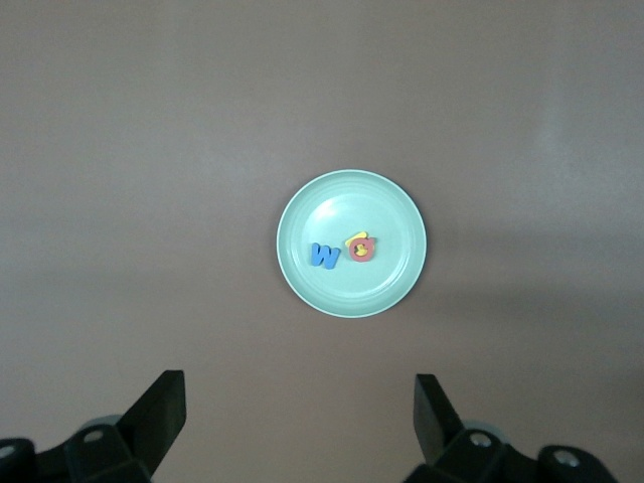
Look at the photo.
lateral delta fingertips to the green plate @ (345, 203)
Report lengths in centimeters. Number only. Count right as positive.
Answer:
4
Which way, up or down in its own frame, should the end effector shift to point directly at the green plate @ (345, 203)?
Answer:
up
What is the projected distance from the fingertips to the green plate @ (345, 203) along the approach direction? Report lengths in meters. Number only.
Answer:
0.38
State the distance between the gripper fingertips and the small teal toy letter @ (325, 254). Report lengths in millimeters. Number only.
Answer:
382
